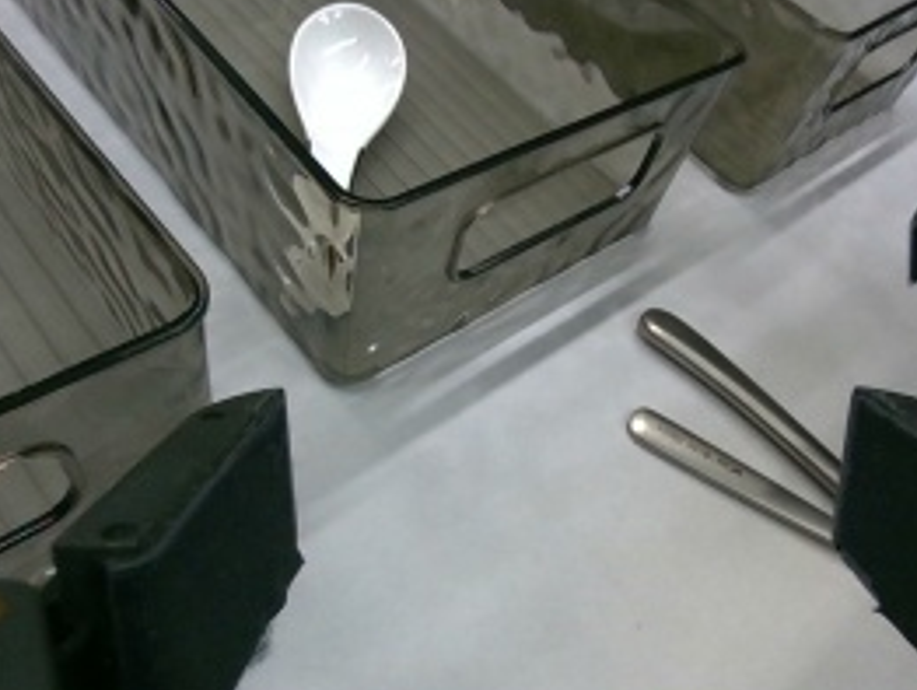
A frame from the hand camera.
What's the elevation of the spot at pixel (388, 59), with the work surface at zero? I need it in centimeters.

Measured up from the work surface, the spot at pixel (388, 59) is at 2.2 centimeters.

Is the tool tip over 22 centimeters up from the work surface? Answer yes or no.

No

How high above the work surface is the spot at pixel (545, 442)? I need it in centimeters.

Relative to the work surface, the height of the spot at pixel (545, 442) is 0.0 centimeters.

